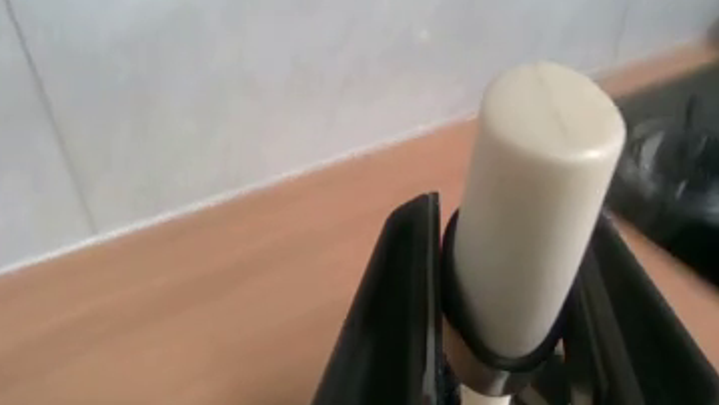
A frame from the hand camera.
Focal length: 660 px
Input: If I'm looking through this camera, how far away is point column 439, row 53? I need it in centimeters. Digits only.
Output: 83.8
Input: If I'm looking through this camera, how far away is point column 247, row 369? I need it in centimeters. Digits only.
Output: 58.3
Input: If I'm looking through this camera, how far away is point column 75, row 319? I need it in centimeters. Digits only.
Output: 63.7
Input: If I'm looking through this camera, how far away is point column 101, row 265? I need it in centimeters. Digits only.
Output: 69.4
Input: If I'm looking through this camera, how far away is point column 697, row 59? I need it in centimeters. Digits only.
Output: 101.2
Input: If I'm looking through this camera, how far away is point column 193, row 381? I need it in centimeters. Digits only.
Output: 57.6
